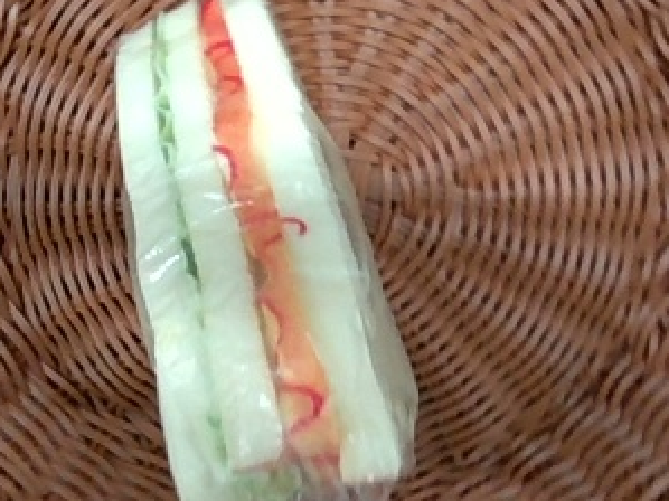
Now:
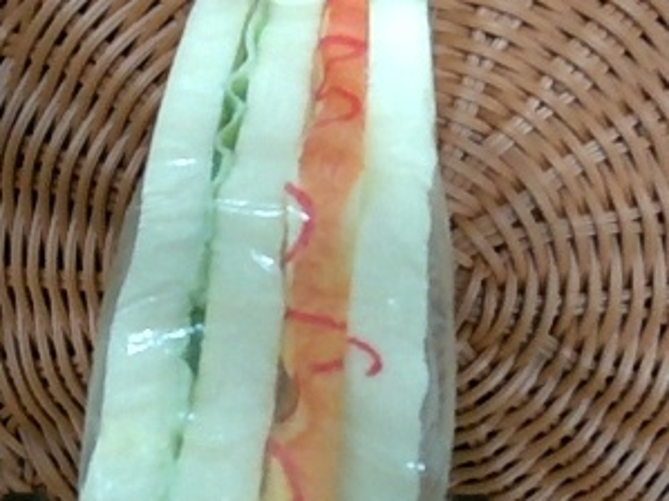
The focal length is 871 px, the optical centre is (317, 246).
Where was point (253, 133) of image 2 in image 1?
[181, 125]
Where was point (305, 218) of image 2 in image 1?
[229, 160]
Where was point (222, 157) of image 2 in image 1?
[168, 148]
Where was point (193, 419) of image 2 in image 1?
[204, 300]
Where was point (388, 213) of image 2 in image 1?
[279, 137]
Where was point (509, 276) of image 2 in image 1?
[412, 158]
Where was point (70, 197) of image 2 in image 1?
[92, 232]
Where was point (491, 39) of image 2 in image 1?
[327, 2]
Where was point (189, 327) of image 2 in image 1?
[182, 252]
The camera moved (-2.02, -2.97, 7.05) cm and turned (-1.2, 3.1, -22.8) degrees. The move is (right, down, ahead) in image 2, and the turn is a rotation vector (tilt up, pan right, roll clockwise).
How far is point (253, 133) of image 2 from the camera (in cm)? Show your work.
Match in image 1: (181, 125)
Lens distortion: small
Corrected for the turn = (181, 125) rotated by (1.2, -3.1, 22.8) degrees = (195, 53)
Shift in y = 53 − 133 = -80 px
Pixels from centre = 53 − 246 = -193 px
Depth = (focal length × move down − pixels from centre × move ahead) ÷ shift = (871 × (-2.97) − (-193) × 7.05) ÷ (-80) = (-2586.87 − (-1360.65)) ÷ (-80) = -1226.22 ÷ (-80) = 15.3 cm
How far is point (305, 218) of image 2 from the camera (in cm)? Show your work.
Match in image 1: (229, 160)
Lens distortion: small
Corrected for the turn = (229, 160) rotated by (1.2, -3.1, 22.8) degrees = (226, 105)
Shift in y = 105 − 218 = -113 px
Pixels from centre = 105 − 246 = -141 px
Depth = (focal length × move down − pixels from centre × move ahead) ÷ shift = (871 × (-2.97) − (-141) × 7.05) ÷ (-113) = (-2586.87 − (-994.05)) ÷ (-113) = -1592.82 ÷ (-113) = 14.1 cm
